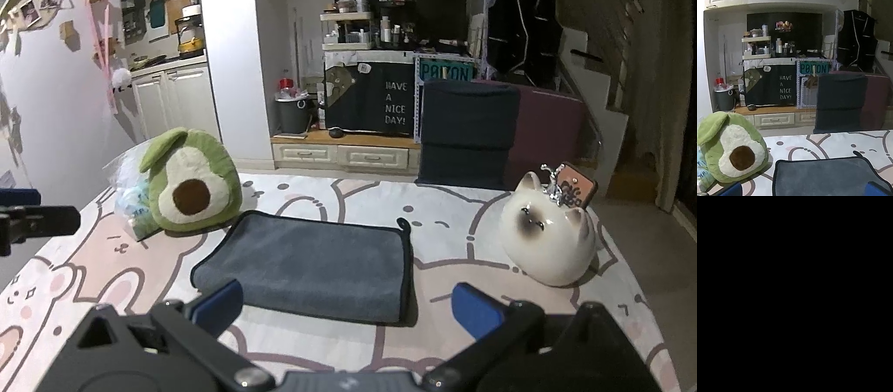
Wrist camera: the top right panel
1. Q: distance between the dark chair near x=841, y=102 and the dark grey towel near x=824, y=184?
37.9 inches
2. Given point x=745, y=132 and the dark chair near x=841, y=102, return the one farther from the camera.
the dark chair near x=841, y=102
3. i need the depth for the dark grey towel near x=824, y=184
16.9 inches
4. Judging from the image, how far is the green avocado plush near x=729, y=149 from point x=733, y=89?
75.7 inches
5. Estimate depth: the green avocado plush near x=729, y=149.
17.2 inches
